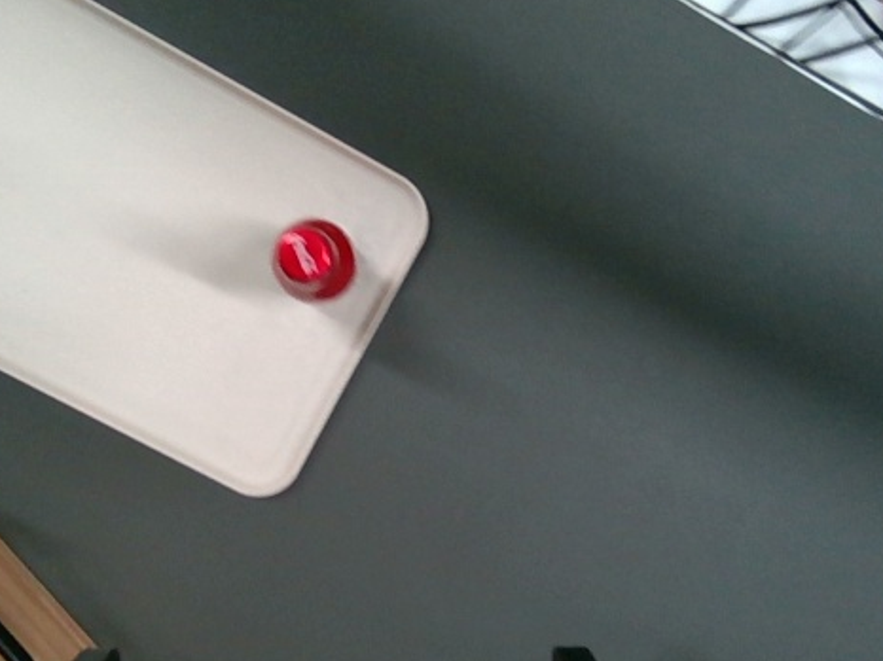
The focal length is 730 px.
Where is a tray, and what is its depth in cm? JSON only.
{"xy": [69, 201], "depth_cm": 53.2}
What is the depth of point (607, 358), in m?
0.573
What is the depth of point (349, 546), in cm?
58.8
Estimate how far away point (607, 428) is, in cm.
58.2
